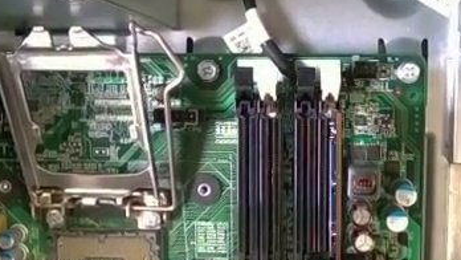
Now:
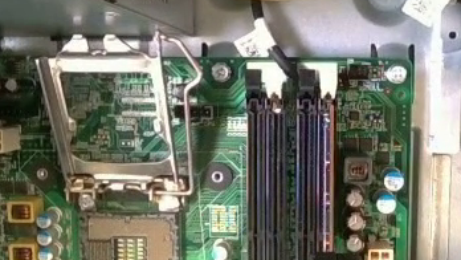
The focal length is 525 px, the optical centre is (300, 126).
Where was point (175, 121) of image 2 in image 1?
[156, 126]
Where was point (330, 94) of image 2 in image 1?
[332, 96]
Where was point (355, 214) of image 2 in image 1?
[362, 233]
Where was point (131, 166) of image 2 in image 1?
[106, 178]
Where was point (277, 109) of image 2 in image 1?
[272, 113]
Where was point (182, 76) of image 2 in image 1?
[163, 75]
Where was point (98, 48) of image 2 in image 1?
[63, 42]
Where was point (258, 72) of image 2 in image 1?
[250, 70]
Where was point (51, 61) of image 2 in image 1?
[9, 58]
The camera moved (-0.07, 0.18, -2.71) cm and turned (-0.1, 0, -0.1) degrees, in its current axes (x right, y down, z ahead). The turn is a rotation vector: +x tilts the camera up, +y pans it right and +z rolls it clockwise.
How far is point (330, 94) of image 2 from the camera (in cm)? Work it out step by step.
Match in image 1: (332, 96)
Lens distortion: small
With the camera's turn undone = (332, 96) rotated by (0.1, 0, 0.1) degrees = (332, 95)
Parallax in x = 332 − 330 = 2 px, too small to triangulate
Depth ≈ 20.3 cm
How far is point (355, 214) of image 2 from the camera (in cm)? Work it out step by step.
Match in image 1: (362, 233)
Lens distortion: small
With the camera's turn undone = (362, 233) rotated by (0.1, 0, 0.1) degrees = (362, 232)
Parallax in y = 232 − 214 = 18 px
Pixels from centre = 232 − 126 = 106 px
Depth = (focal length × move down − pixels from centre × move ahead) ÷ parallax = (525 × 0.18 − 106 × (-2.71)) ÷ 18 = (94.5 − (-287.26)) ÷ 18 = 381.76 ÷ 18 = 21.2 cm
